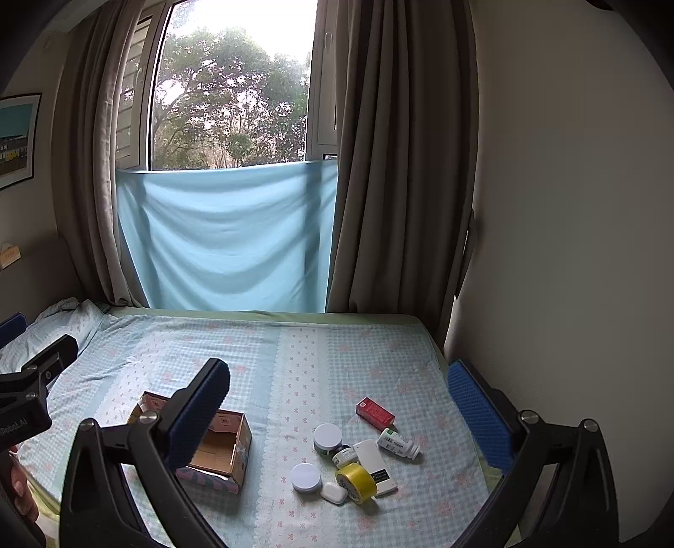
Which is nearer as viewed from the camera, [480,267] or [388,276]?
[480,267]

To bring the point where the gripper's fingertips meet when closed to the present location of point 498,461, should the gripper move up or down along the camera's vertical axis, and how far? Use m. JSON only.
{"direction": "down", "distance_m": 0.025}

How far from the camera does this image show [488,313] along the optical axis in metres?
0.849

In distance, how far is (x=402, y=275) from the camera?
1114 mm

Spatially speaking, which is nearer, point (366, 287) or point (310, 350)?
point (310, 350)

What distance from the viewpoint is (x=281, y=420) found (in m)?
0.640

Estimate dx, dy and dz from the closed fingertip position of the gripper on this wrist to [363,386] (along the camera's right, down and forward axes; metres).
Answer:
(0.081, 0.268, 0.632)

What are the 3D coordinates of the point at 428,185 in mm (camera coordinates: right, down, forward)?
(363, -412, 932)

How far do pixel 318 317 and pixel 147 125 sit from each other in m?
1.342

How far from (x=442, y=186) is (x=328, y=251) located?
1.999 ft

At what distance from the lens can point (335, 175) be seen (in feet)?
3.569

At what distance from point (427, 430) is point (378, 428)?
139 mm

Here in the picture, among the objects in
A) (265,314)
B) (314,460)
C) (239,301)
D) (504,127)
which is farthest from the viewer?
(239,301)

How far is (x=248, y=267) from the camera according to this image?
1.246 metres

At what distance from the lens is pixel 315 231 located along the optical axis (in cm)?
119.7

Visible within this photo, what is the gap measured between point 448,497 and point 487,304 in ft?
2.262

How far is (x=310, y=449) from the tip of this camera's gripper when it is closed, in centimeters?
58.3

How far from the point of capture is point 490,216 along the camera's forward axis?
0.817 m

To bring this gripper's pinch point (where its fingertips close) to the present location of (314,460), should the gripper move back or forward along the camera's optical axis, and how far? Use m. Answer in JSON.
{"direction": "forward", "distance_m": 0.410}

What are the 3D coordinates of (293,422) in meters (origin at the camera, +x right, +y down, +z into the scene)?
(-0.121, 0.369, 0.638)

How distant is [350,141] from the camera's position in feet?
2.764

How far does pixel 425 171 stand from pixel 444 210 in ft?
0.569

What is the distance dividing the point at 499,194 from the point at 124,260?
5.790 ft

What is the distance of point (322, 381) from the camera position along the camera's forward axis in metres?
0.778

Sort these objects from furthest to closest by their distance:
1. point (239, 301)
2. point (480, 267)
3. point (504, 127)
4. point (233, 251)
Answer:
point (239, 301), point (233, 251), point (480, 267), point (504, 127)

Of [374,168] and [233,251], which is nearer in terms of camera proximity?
[374,168]

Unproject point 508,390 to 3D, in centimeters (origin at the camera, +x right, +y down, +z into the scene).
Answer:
(58.4, 35.0, 69.3)
